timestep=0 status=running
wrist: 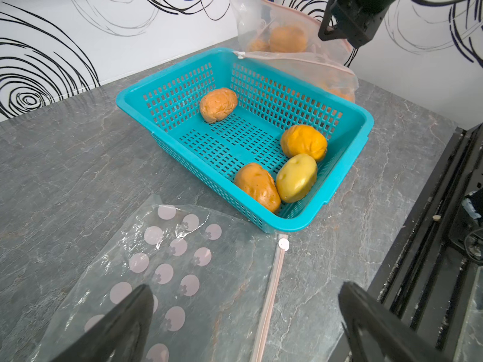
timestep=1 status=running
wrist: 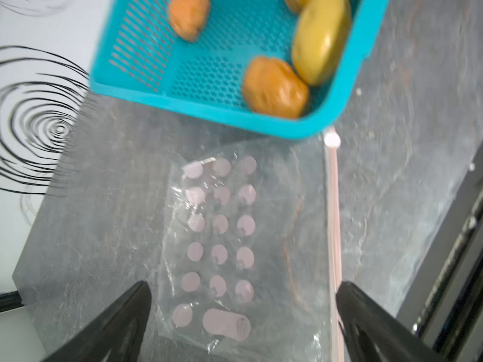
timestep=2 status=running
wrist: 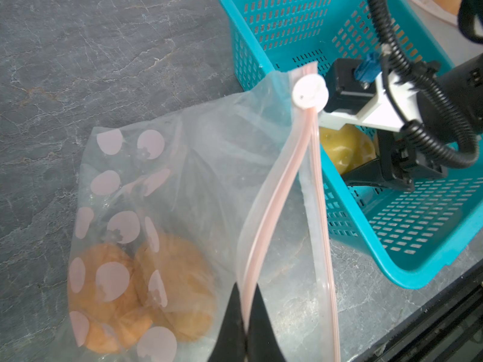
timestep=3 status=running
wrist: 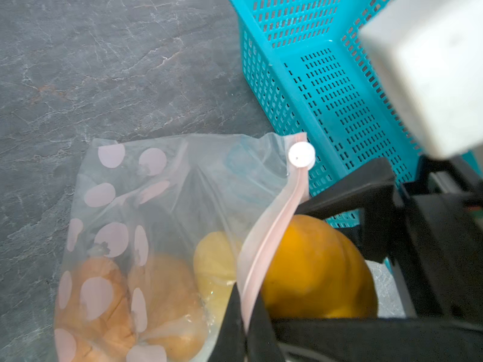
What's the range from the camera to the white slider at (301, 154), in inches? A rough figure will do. 5
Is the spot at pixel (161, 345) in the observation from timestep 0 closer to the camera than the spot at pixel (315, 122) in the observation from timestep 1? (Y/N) N
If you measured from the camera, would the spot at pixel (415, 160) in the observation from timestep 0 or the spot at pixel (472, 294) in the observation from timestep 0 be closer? spot at pixel (472, 294) in the observation from timestep 0
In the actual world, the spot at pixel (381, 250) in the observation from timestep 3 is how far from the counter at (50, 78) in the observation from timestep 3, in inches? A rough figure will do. 15
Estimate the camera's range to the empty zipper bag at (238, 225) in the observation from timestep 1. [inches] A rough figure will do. 11
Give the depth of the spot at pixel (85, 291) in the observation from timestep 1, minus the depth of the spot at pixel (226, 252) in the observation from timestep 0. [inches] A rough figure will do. 4
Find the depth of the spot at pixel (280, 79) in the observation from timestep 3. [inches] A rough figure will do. 7
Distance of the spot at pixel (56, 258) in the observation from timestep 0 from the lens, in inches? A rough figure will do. 11
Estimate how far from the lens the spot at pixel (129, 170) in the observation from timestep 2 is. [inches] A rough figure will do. 9
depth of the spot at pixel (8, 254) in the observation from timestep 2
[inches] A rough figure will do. 8
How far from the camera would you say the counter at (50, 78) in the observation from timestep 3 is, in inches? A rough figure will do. 10
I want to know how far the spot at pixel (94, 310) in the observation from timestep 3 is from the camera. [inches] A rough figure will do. 7
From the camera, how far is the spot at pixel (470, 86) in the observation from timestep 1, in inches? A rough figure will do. 7
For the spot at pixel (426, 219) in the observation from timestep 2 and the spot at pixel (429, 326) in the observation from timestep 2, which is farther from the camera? spot at pixel (429, 326) in the observation from timestep 2
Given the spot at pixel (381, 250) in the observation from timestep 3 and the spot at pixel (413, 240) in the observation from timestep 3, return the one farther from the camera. spot at pixel (381, 250) in the observation from timestep 3
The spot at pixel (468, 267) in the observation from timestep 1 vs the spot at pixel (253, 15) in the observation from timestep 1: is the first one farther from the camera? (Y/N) N
